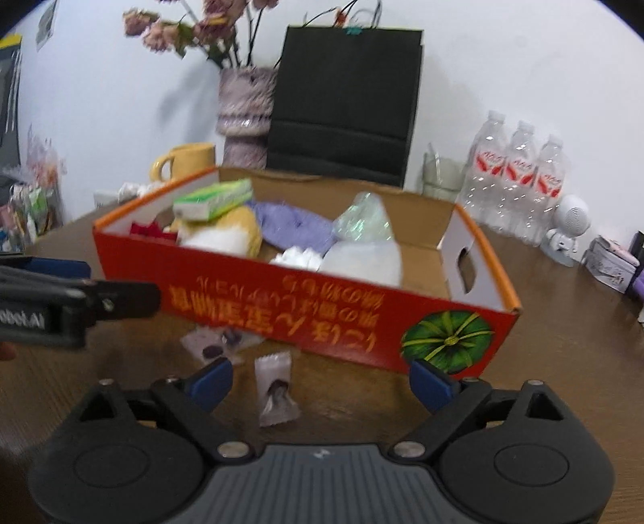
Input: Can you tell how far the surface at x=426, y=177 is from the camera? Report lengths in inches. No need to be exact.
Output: 20 inches
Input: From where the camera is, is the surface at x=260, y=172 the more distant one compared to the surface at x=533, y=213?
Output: no
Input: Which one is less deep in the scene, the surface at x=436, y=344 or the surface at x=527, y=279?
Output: the surface at x=436, y=344
